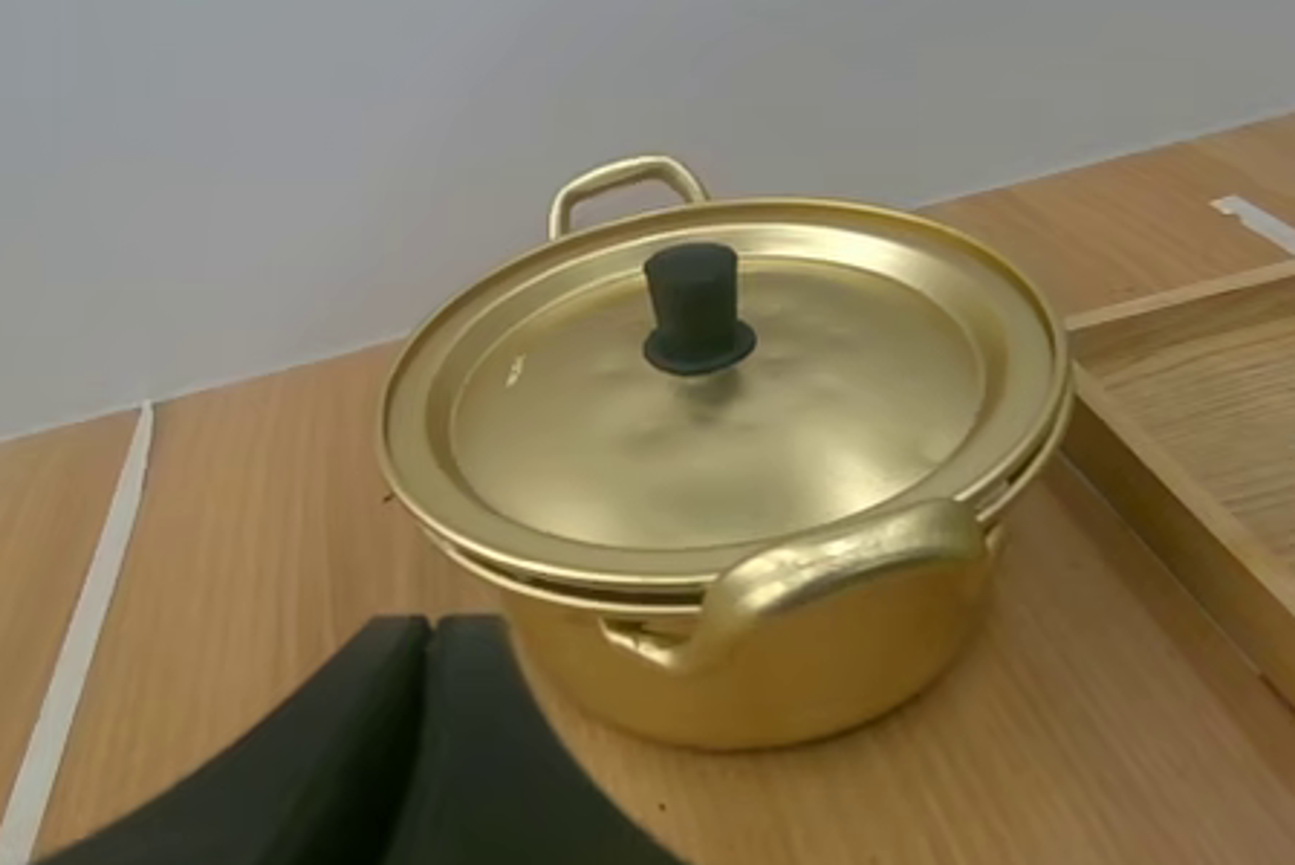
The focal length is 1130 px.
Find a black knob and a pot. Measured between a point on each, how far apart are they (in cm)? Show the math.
Black knob: at (698, 308), depth ≈ 27.0 cm
Pot: at (779, 666), depth ≈ 24.4 cm
Gap across the image ≈ 8.2 cm
Depth gap = 27.0 - 24.4 = 2.6 cm
Distance = √(gap across the image² + depth gap²) = √(8.2² + 2.6²) = 8.6 cm
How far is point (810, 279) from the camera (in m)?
0.316
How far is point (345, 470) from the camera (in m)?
0.422
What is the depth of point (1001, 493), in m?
0.230
